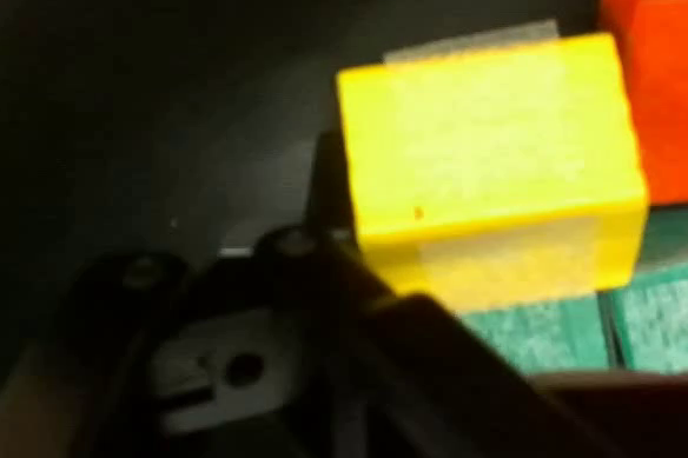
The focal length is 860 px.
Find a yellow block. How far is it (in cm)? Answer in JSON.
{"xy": [495, 179], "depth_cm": 12.6}
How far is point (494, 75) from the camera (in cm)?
13.2
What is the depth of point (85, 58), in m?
0.135
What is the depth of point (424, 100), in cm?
13.2
